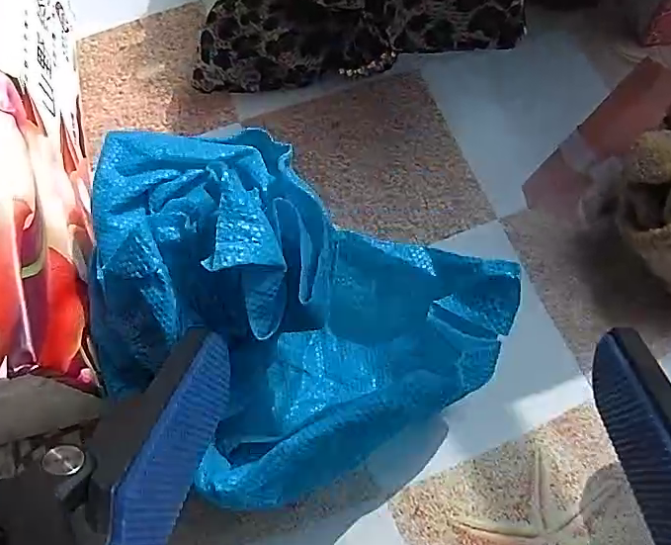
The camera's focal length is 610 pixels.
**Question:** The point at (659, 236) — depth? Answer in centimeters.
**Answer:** 15.4 cm.

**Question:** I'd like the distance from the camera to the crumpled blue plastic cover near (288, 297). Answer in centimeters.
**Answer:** It's about 13.5 cm away.

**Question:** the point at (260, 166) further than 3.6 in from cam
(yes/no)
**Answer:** Yes

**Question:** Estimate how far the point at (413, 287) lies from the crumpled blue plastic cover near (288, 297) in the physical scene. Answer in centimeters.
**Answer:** Somewhere around 3.3 cm.

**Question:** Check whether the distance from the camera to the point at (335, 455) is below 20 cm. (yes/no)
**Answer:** Yes

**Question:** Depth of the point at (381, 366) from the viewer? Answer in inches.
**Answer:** Maybe 5.9 in.

